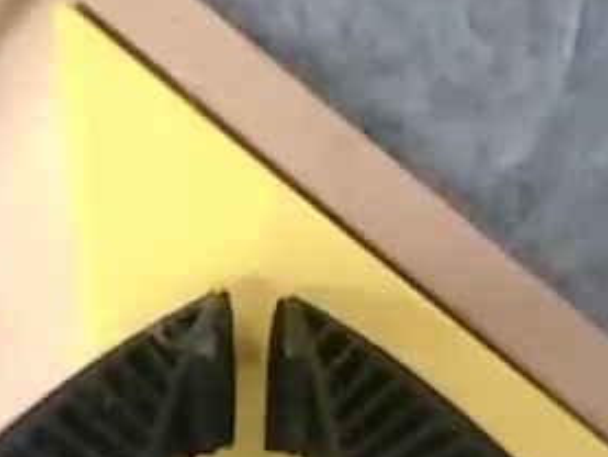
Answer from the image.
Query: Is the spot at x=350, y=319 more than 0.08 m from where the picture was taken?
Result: yep
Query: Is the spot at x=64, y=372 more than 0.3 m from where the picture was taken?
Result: nope
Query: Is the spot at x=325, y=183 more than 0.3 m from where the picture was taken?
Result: nope
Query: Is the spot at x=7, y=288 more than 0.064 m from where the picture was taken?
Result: yep
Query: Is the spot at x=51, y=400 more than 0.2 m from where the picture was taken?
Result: nope
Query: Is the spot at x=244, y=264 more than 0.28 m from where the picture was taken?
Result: nope
